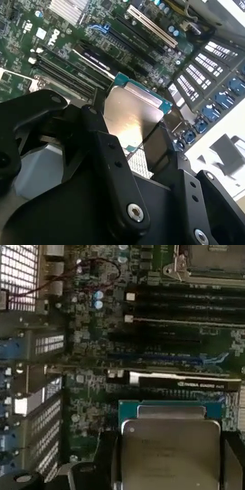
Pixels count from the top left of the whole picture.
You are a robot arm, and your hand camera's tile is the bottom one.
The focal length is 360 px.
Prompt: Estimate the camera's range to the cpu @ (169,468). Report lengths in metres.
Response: 0.159 m

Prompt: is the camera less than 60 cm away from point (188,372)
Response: Yep

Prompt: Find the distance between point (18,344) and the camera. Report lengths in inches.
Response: 9.6 in

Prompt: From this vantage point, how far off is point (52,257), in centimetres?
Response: 32.3 cm

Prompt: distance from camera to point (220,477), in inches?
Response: 6.3 in

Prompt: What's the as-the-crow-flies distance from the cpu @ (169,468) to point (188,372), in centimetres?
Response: 13.5 cm

